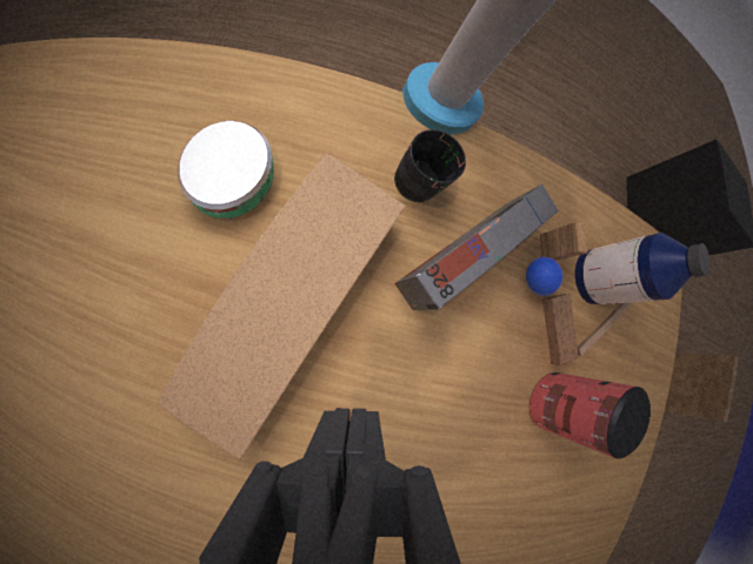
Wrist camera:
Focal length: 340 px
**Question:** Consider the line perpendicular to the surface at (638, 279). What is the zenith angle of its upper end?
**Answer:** 90°.

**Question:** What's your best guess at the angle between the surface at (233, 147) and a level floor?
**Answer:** 0°.

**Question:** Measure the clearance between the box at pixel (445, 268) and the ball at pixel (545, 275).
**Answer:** 3.3cm.

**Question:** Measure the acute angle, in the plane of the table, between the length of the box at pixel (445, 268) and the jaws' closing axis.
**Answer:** 35°.

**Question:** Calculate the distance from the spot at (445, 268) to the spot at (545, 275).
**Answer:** 12.4cm.

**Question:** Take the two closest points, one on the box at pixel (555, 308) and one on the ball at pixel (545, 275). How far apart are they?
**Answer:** 0.6cm.

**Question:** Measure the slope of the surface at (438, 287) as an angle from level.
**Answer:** 0°.

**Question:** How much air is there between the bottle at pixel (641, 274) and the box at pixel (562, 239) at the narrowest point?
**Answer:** 4.0cm.

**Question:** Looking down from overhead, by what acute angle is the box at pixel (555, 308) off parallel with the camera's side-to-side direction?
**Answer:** 79°.

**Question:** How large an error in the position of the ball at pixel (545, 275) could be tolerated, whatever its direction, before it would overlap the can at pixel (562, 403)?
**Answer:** 8.7cm.

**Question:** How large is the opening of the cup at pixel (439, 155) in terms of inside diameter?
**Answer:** 4.8cm.

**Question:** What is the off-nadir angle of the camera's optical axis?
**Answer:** 13°.

